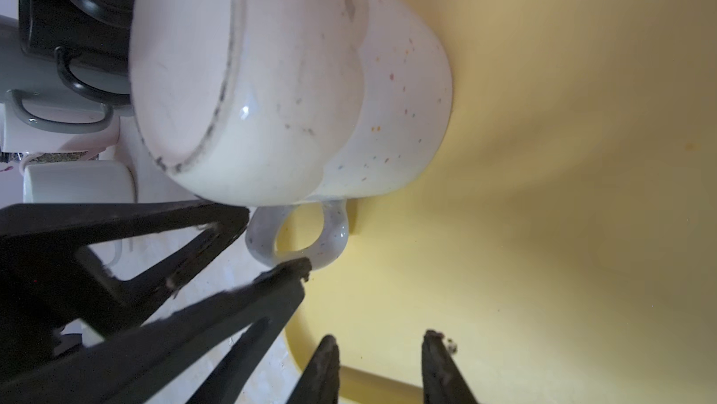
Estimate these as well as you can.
Prompt: Someone ordered these by distance from the lens, farthest first: the white speckled mug at column 291, row 76, then the handle at column 267, row 220. Is that wrong or correct?
a. wrong
b. correct
Response: a. wrong

Prompt: After a quarter turn clockwise of the image, which of the white speckled mug at column 291, row 76 or the handle at column 267, row 220 lies closer to the right edge?
a. the handle
b. the white speckled mug
Response: b. the white speckled mug

Prompt: If the image gets a direction arrow showing which way the gripper must move to reach the handle at column 267, row 220, does it point right or left?
a. right
b. left
Response: b. left

Prompt: Measured horizontally, which side edge of the photo is a shorter distance from the yellow tray at column 597, row 239: right or left?
a. right
b. left
Response: a. right

Prompt: Dragging both straight at the camera, does the handle at column 267, row 220 reach it after the white speckled mug at column 291, row 76?
a. yes
b. no
Response: a. yes

Prompt: If the camera wanted to lean toward the yellow tray at column 597, row 239, which way would it lean, right or left?
a. left
b. right
Response: b. right

